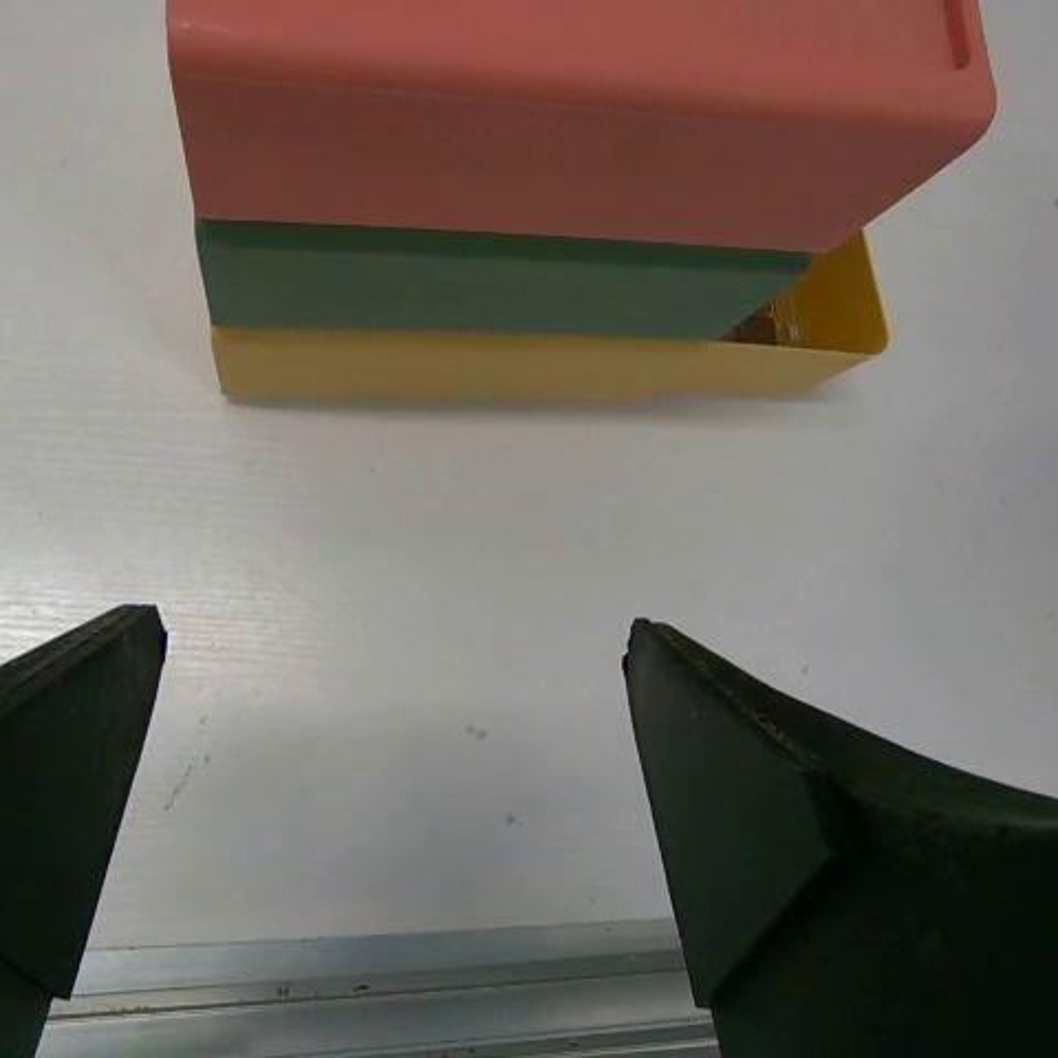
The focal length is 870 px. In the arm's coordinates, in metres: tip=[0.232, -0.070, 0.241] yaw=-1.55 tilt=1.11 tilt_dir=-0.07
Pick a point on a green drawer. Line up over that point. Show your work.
Green drawer: at (270, 274)
Going straight down, the gripper lands at: (307, 691)
Gap right in the image ≈ -0.025 m
Gap up in the image ≈ 0.119 m
Image right, in the arm's axes = (cos(yaw), sin(yaw)) = (cos(-1.55), sin(-1.55)) = (0.021, -1.000)
Image up, in the arm's axes = (-sin(yaw), cos(yaw)) = (1.000, 0.021)
Move = gap right × image right + gap up × image up = -0.025 × (0.021, -1.000) + 0.119 × (1.000, 0.021) = (0.118, 0.027) m
New position = tip + move = (0.232, -0.070) + (0.118, 0.027) = (0.350, -0.043) m
Distance to move = √(0.118² + 0.027²) = 0.121 m
Lined up before moving (within 0.02 m)? 0.121 ≥ 0.02, so no
